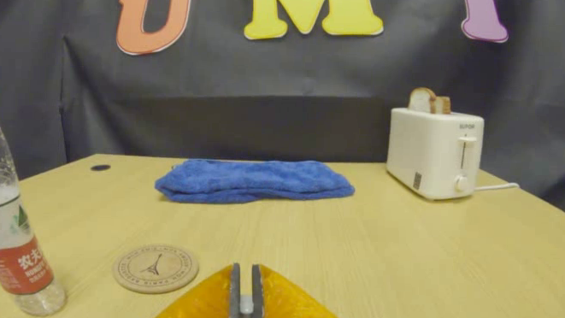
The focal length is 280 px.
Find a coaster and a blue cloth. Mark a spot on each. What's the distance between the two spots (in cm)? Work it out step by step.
Coaster: pixel (155, 267), depth ≈ 25.7 cm
Blue cloth: pixel (200, 180), depth ≈ 49.7 cm
Difference across the image ≈ 8.9 cm
Depth difference = 49.7 − 25.7 = 24.0 cm
Distance = √(difference across the image² + depth difference²) = √(8.9² + 24.0²) = 25.6 cm
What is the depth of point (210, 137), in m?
0.763
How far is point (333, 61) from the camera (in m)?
0.603
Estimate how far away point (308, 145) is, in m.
0.690
